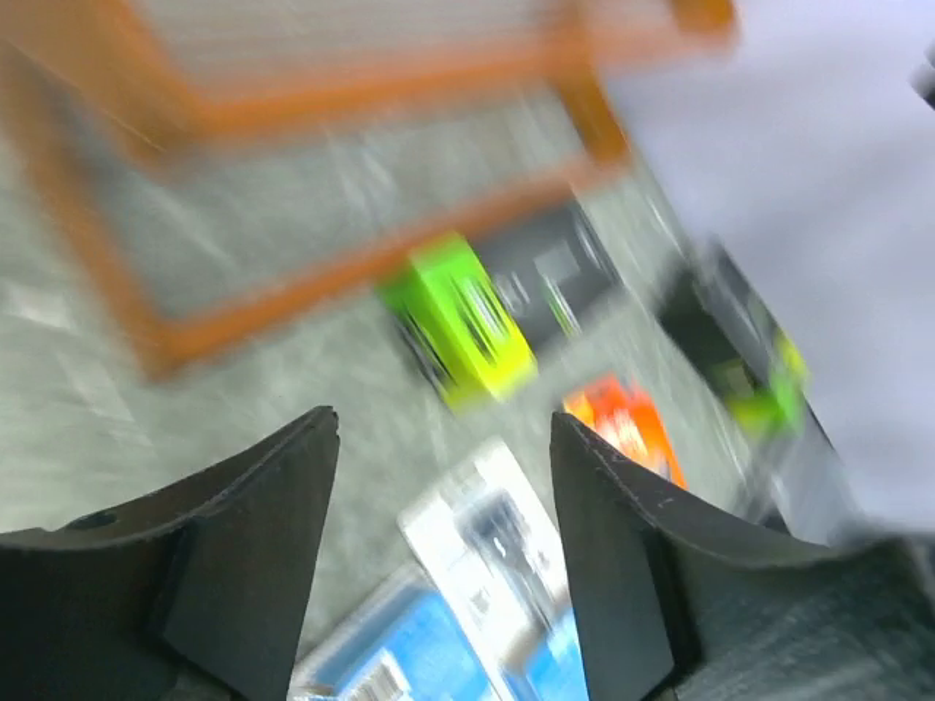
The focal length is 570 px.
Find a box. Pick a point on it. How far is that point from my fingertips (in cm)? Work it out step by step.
Where the fingertips would meet: at (442, 422), depth ~ 14.9 cm
Box: at (712, 313), depth ~ 54.6 cm
Forward = object depth - fingertip depth = 54.6 - 14.9 = 39.7 cm
Right of the fingertips ~ 24.2 cm
Down from the fingertips ~ -5.7 cm
Straight-line distance = sqrt(forward**2 + right**2 + down**2) = sqrt(39.7**2 + 24.2**2 + (-5.7)**2) = 46.8 cm
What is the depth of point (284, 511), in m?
0.107
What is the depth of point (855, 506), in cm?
73.1
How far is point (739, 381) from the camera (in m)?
0.580
